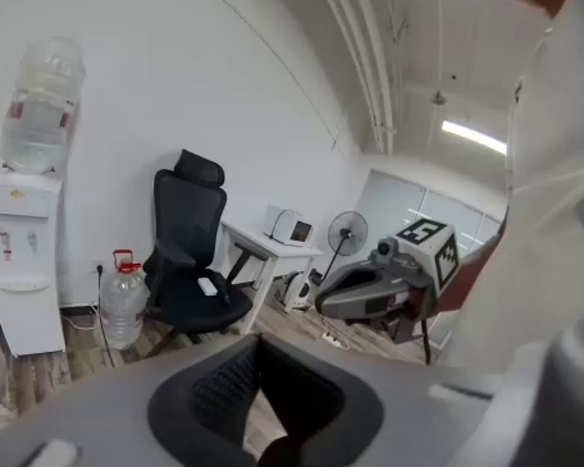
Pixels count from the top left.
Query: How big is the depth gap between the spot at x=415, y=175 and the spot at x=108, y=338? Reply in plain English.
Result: The range offset of the spot at x=415, y=175 beyond the spot at x=108, y=338 is 2.88 metres.
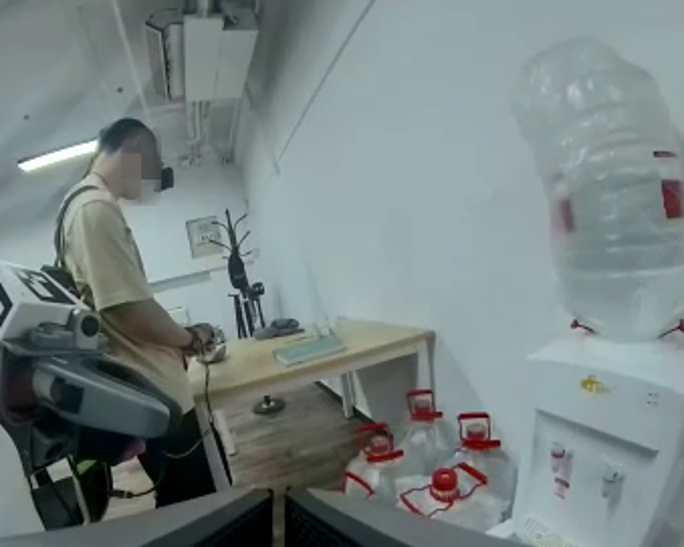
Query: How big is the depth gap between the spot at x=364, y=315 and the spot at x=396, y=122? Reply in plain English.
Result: The range offset of the spot at x=364, y=315 beyond the spot at x=396, y=122 is 0.49 metres.
